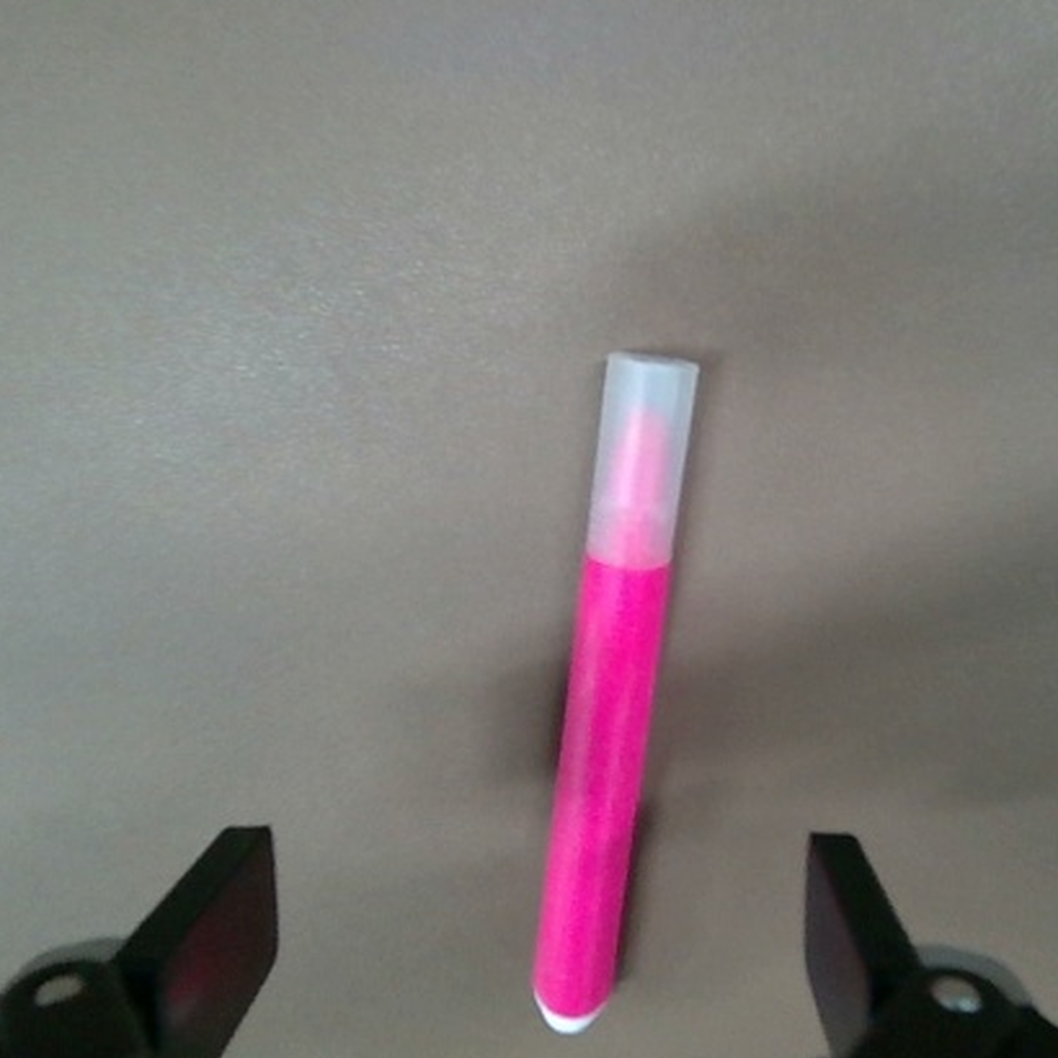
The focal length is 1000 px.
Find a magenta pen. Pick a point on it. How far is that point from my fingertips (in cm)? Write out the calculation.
Where the fingertips would meet: pixel (549, 865), depth ≈ 16.4 cm
Magenta pen: pixel (615, 731), depth ≈ 17.9 cm
Forward = object depth - fingertip depth = 17.9 - 16.4 = 1.5 cm
Right of the fingertips ≈ 1.1 cm
Down from the fingertips ≈ -1.9 cm
Total distance = √(forward² + right² + down²) = √(1.5² + 1.1² + (-1.9)²) = 2.7 cm
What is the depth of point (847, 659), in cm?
18.1
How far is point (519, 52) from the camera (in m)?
0.166
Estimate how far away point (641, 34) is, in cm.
16.3
